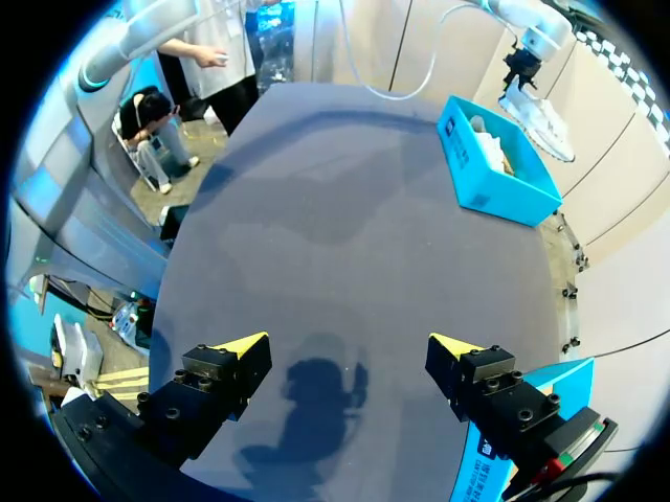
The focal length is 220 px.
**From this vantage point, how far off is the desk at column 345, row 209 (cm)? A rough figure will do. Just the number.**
44

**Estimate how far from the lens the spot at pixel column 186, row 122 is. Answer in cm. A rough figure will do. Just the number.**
171

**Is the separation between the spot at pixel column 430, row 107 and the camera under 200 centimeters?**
Yep.

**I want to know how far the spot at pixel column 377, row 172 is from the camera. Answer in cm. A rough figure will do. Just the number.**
50

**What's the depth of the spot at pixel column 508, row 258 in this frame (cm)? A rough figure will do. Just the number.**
44

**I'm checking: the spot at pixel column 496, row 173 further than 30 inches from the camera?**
Nope.

